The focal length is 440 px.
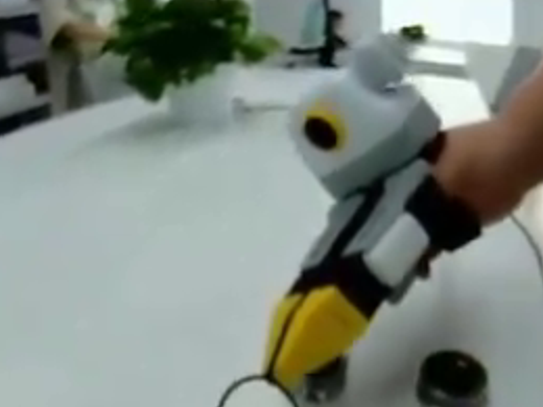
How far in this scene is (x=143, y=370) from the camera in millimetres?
258

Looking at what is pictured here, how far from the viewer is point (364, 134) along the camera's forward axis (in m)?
0.240

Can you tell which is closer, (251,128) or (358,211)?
(358,211)

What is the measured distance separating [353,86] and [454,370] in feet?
0.558

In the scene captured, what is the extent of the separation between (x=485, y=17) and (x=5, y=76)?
15.110 ft

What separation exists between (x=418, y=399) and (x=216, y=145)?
0.598m

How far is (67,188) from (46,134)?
0.498 m

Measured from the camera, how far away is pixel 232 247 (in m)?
0.409

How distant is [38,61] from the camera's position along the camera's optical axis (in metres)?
2.567

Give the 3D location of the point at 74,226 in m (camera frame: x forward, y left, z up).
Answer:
(0.469, 0.224, -0.023)

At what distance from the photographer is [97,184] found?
1.973 feet

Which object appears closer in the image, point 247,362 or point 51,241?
point 247,362

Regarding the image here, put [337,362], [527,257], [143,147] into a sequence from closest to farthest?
1. [337,362]
2. [527,257]
3. [143,147]

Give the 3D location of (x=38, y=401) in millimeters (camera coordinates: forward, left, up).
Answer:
(227, 144, -120)

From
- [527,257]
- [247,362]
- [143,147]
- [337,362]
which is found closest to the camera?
[337,362]

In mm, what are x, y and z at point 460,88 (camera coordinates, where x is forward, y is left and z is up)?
(1490, -691, 432)

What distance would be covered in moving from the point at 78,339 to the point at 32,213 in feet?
0.961

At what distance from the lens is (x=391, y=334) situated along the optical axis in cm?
28.6

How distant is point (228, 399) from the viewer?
23.5 centimetres

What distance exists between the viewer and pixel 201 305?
1.064 ft

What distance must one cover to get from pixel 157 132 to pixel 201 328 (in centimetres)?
66.0

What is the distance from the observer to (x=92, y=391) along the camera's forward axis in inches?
9.40

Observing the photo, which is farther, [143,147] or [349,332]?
[143,147]
